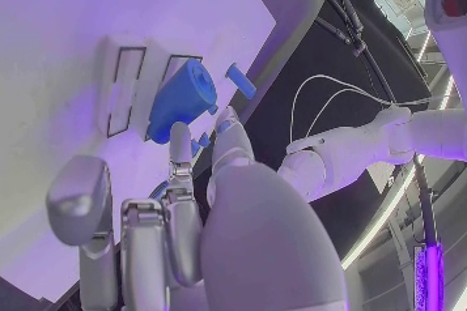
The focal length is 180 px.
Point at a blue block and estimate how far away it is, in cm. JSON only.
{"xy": [191, 92], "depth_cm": 11.1}
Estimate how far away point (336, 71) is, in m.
0.534
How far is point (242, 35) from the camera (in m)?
0.188
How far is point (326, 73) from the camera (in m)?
0.562
